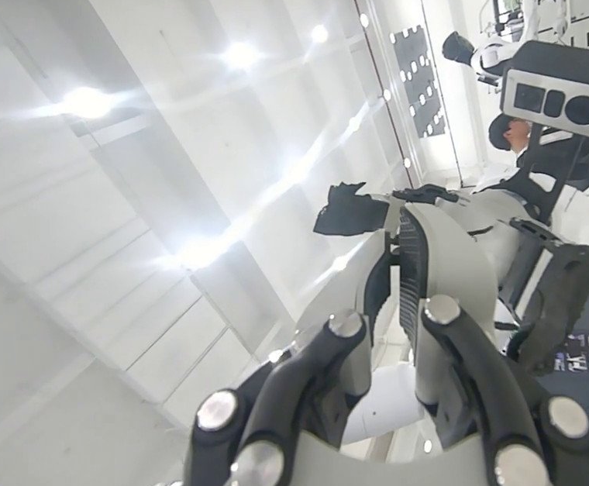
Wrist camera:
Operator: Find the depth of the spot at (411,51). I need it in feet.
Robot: 20.2 feet
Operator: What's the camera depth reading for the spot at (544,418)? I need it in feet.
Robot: 0.2 feet
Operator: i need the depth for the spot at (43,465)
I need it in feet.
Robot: 15.1 feet
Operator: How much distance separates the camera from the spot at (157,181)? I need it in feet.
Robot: 16.9 feet
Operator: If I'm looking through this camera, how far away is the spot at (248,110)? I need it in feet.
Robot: 17.6 feet
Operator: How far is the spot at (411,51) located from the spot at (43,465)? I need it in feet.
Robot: 25.6 feet
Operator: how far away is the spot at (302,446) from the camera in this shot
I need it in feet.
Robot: 0.2 feet
